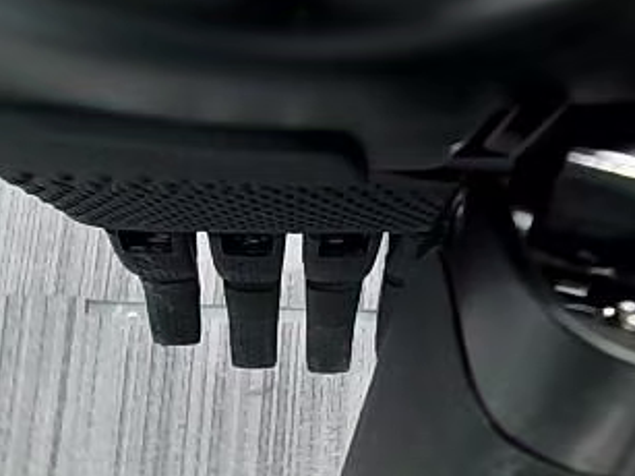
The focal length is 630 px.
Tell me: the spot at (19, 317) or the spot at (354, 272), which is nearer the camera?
Should be the spot at (354, 272).

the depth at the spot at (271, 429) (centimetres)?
I'd estimate 46.4 cm.

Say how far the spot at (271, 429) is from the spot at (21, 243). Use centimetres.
Roughly 26.8 cm in a straight line.

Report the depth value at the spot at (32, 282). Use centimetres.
Its depth is about 52.3 cm.

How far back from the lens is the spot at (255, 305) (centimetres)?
That's 16.4 cm.

